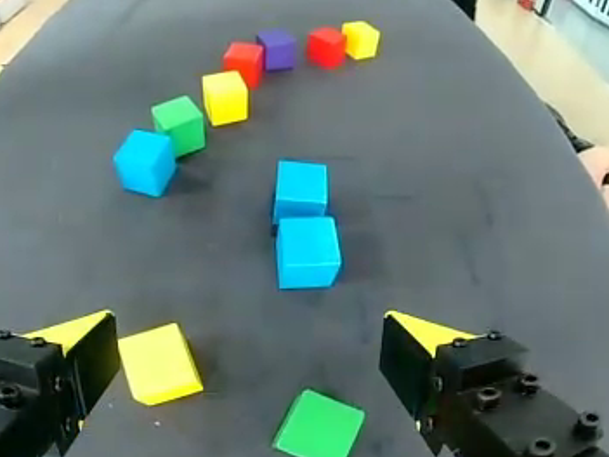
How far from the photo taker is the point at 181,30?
14.43 inches

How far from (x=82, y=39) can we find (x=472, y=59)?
1.636ft

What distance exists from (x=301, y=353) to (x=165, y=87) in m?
0.256

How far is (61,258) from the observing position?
7.66 inches

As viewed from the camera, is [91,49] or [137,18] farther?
[137,18]

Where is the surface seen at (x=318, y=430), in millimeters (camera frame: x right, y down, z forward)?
(8, 86, 140)

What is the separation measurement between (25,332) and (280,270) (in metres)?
0.157

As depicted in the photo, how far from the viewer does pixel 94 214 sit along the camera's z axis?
0.217 m

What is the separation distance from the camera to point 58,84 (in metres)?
0.291

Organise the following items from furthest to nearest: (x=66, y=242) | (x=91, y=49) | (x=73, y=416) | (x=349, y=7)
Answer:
(x=349, y=7) > (x=91, y=49) > (x=66, y=242) > (x=73, y=416)

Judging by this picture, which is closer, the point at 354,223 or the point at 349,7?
the point at 354,223

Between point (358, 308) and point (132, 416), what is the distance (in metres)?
0.136

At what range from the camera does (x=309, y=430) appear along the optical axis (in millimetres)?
139

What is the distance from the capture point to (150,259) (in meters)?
0.205

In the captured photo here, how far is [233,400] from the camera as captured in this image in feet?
0.552

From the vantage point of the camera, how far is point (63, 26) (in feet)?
1.194

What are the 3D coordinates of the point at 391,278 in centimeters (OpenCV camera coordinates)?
(5.3, 3.1, 22.0)

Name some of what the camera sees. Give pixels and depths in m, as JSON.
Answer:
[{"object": "yellow cube", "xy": [160, 364], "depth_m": 0.145}]
